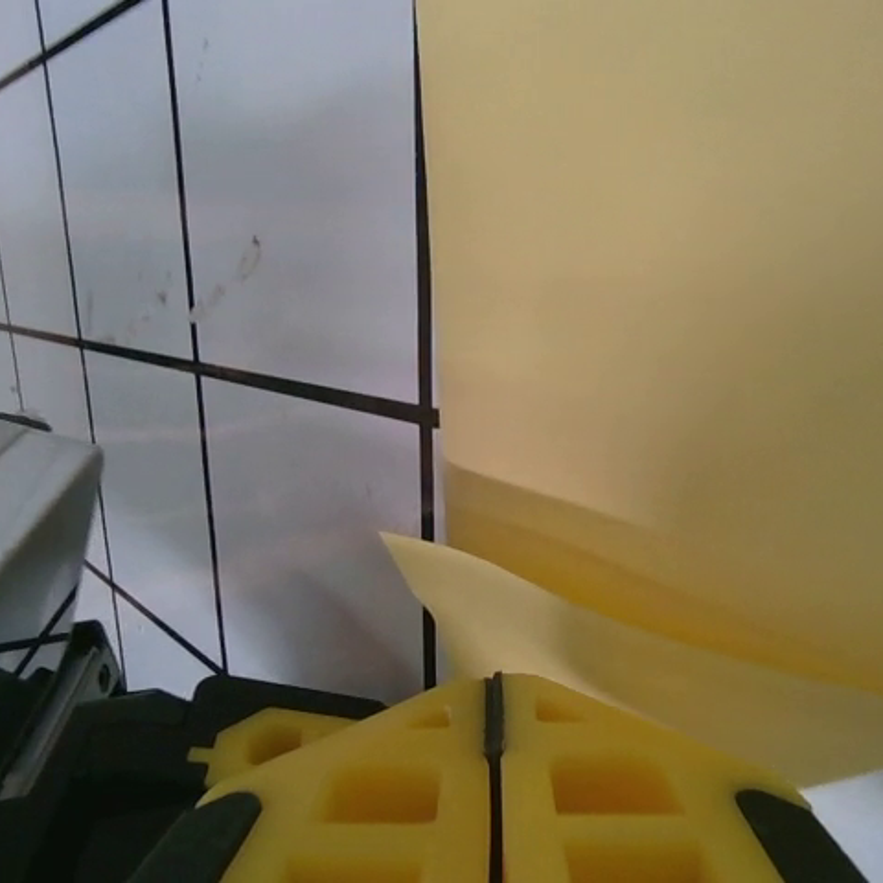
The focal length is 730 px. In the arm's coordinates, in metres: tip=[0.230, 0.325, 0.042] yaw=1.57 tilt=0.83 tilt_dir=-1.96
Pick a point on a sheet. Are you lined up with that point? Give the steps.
Sheet: pixel (738, 333)
Spot straight below the gripper: (633, 641)
Error right in the image ≈ 0.016 m
Error up in the image ≈ 0.047 m
Image right, in the arm's axes = (cos(yaw), sin(yaw)) = (cos(1.57), sin(1.57)) = (0.001, 1.000)
Image up, in the arm's axes = (-sin(yaw), cos(yaw)) = (-1.000, 0.001)
Move = error right * image right + error up * image up = 0.016 * (0.001, 1.000) + 0.047 * (-1.000, 0.001) = (-0.047, 0.016) m
Target = tip + move = (0.230, 0.325) + (-0.047, 0.016) = (0.183, 0.341) m
Length of the move = sqrt((-0.047)^2 + 0.016^2) = 0.050 m
Lined up (within 0.02 m)? 0.050 >= 0.02, so no
